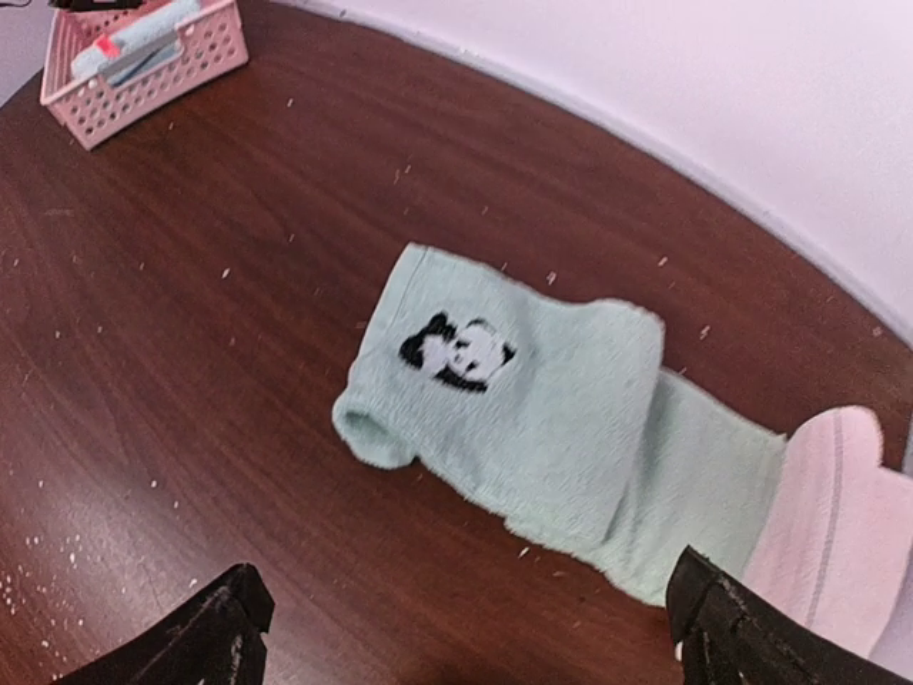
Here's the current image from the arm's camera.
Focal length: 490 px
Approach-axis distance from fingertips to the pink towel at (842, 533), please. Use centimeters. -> ~6.1 cm.
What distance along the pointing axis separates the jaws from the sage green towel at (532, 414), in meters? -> ~0.161 m.
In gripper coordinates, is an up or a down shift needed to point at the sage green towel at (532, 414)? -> Down.
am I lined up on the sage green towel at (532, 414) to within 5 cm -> No.
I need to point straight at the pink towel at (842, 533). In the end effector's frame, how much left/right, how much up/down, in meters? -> Right: 0.186 m; down: 0.072 m.
